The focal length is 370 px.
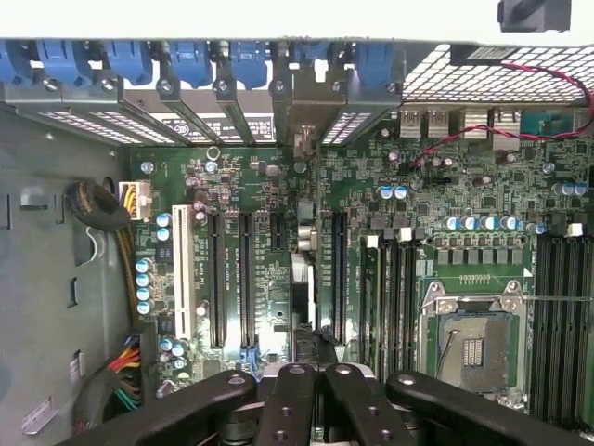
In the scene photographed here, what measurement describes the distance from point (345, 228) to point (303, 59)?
131 millimetres

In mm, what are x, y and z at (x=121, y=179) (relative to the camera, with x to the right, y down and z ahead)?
(-113, -30, 234)

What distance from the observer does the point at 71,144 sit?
0.594ft

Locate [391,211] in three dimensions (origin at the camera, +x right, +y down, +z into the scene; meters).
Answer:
(0.064, -0.011, 0.245)

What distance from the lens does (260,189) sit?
24.1 cm

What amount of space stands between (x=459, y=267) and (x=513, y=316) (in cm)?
5.3

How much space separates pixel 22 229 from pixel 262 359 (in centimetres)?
16.1

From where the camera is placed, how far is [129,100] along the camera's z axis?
13.5cm

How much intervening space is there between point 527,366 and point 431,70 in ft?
0.723

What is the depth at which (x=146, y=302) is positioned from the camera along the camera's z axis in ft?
0.775

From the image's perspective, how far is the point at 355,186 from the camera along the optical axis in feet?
0.798

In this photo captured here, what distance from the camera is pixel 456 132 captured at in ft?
0.747

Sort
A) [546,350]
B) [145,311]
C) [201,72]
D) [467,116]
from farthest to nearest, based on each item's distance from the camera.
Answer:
[546,350] > [145,311] > [467,116] > [201,72]

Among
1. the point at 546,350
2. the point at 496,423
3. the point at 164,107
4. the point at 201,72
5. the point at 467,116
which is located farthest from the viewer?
the point at 546,350

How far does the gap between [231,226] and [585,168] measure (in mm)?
245

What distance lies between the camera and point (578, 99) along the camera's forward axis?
205 millimetres

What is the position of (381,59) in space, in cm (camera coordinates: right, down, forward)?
(2.8, -5.5, 11.8)

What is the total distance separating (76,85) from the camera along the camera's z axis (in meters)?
0.124

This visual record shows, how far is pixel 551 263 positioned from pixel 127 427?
275 millimetres

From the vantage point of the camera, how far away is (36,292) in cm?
15.7

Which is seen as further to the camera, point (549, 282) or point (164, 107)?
point (549, 282)

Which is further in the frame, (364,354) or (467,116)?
(364,354)
